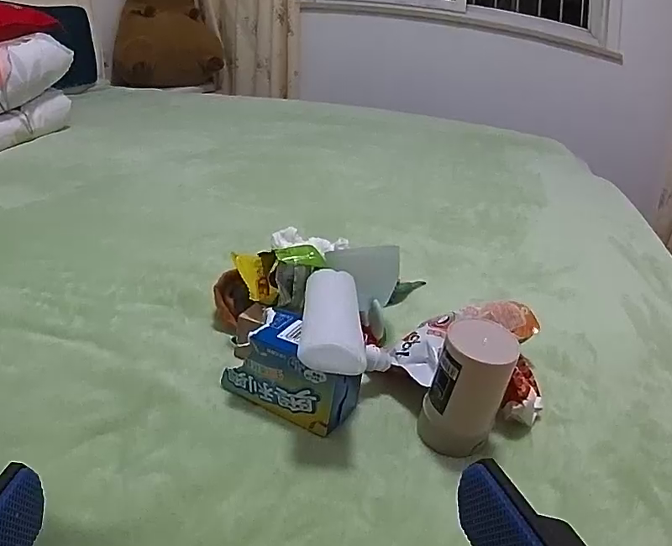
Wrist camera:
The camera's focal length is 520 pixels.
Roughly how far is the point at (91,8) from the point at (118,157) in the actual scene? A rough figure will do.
~1.5 metres
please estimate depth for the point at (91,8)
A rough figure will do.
~2.0 metres
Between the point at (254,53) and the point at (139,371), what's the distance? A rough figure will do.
~2.3 metres
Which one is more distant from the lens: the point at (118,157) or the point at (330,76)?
the point at (330,76)
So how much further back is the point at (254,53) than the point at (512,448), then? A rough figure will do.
~2.1 metres
